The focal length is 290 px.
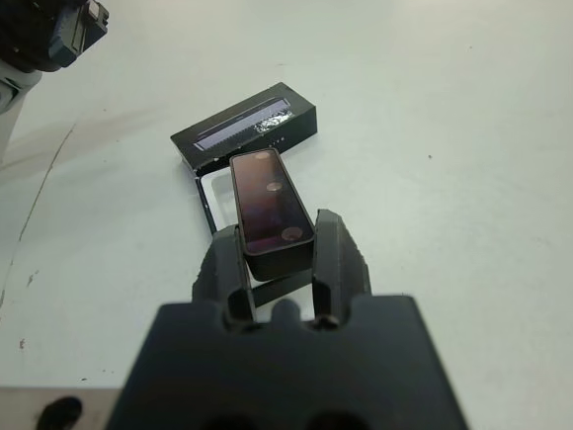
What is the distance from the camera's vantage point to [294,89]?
31.0cm

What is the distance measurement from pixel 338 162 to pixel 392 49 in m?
0.180

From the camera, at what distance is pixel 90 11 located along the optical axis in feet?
0.691

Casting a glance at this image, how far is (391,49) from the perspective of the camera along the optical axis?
1.078ft

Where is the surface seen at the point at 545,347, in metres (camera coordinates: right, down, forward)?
(0.130, 0.066, 0.138)

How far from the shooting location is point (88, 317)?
0.608 ft

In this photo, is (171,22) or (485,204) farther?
(171,22)

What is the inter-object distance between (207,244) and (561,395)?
0.693 ft

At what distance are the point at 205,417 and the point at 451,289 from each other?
16.2 cm

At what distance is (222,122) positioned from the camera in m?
0.249

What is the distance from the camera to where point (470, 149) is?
0.225 metres

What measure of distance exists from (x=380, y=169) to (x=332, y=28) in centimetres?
25.1

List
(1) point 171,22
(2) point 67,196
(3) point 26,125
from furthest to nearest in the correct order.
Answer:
(1) point 171,22 → (3) point 26,125 → (2) point 67,196

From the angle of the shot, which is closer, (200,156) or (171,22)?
(200,156)

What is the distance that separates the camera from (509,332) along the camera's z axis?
145mm

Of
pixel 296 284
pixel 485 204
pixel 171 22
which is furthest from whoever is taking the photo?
pixel 171 22

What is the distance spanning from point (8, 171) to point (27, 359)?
21.5 cm

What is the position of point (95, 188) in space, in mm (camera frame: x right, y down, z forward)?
(-166, -23, 260)

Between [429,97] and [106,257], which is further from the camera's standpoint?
[429,97]

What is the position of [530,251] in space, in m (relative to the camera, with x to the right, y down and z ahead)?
(0.145, 0.022, 0.169)

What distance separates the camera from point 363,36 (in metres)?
0.356

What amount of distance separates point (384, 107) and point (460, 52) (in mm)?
118

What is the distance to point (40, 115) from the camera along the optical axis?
0.354 m
